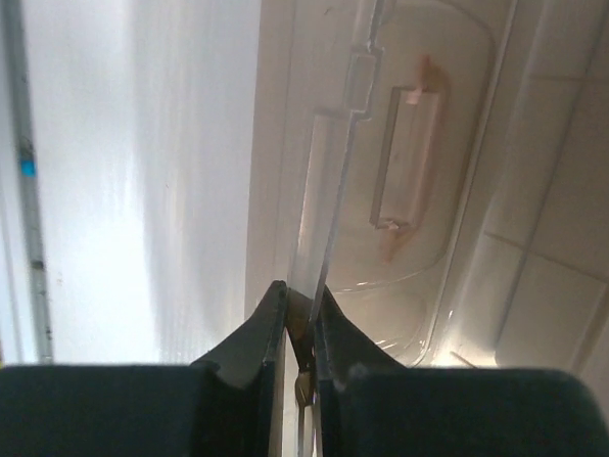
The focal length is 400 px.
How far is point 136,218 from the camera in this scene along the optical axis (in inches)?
9.24

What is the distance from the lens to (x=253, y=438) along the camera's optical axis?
0.057 metres

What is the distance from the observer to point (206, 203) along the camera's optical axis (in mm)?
243

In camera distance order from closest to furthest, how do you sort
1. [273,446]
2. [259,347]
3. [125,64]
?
1. [273,446]
2. [259,347]
3. [125,64]

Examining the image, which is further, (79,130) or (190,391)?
(79,130)

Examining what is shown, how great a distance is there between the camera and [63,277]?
236 millimetres

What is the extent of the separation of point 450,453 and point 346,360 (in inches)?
1.94

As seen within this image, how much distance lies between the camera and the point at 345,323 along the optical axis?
10.1cm

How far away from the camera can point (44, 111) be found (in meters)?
0.205

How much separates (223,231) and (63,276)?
0.097 m

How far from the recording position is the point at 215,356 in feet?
0.266

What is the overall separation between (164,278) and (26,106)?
0.118m

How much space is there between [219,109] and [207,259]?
0.093 meters

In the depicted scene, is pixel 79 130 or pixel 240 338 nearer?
pixel 240 338

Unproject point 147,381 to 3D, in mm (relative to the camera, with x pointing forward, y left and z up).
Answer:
(33, 13, -13)

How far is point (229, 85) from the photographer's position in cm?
22.3

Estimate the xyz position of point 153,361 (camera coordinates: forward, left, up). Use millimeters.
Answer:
(271, 104, -92)

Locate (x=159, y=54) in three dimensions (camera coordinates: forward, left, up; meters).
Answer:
(0.210, 0.075, 0.091)

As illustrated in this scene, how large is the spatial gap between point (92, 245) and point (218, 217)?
0.074 metres

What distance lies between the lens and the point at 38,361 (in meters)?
0.253

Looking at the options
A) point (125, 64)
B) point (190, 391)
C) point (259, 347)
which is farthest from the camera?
point (125, 64)

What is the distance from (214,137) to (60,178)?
85 millimetres
